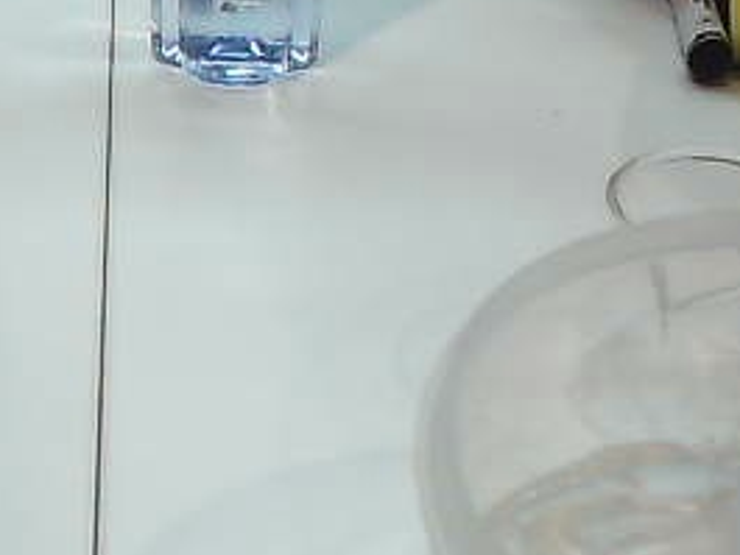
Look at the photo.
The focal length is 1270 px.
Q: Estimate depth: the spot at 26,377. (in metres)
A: 0.309 metres
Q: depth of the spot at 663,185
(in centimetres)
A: 42.2 centimetres
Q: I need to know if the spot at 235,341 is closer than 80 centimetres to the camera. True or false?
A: True
